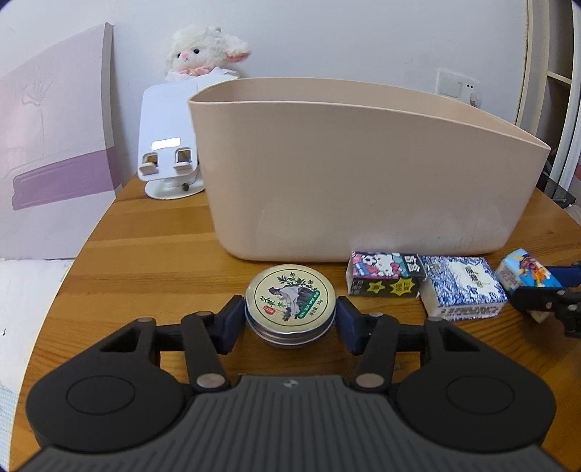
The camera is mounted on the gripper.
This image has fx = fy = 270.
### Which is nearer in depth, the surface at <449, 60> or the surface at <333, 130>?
the surface at <333, 130>

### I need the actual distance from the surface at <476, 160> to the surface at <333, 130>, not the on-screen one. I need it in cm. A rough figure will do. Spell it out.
nine centimetres

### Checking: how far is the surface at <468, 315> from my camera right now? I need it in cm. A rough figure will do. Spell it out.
sixteen centimetres

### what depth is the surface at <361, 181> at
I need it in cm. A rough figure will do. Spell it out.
fifteen centimetres

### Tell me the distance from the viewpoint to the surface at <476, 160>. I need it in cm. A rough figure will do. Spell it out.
thirteen centimetres

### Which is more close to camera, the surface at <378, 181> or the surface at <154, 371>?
the surface at <154, 371>

